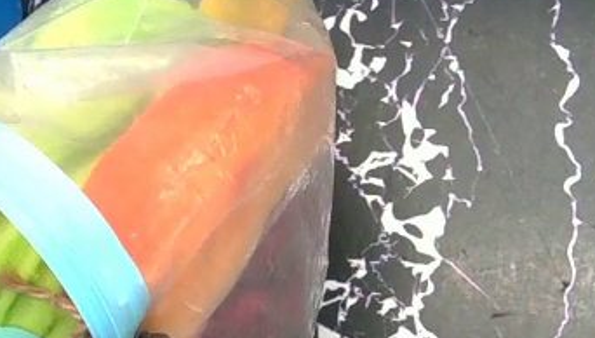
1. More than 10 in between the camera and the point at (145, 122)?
no
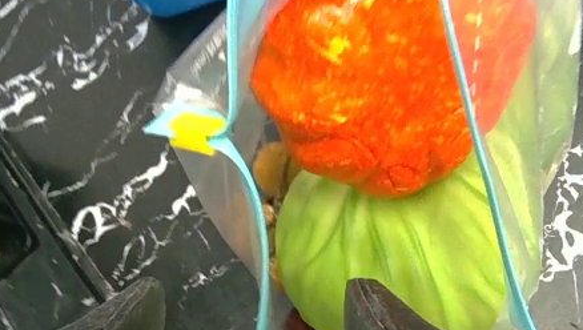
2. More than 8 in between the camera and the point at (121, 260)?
yes
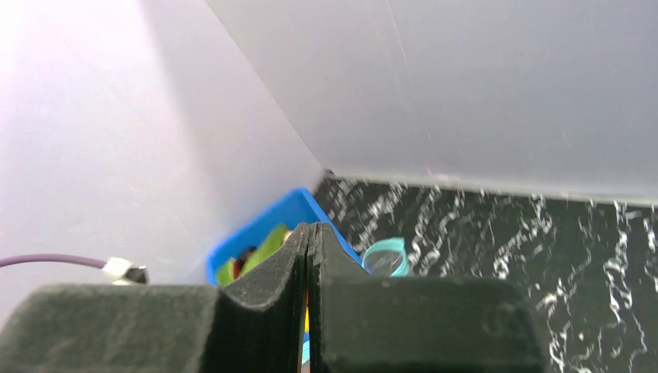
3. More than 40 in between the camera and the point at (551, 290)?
no
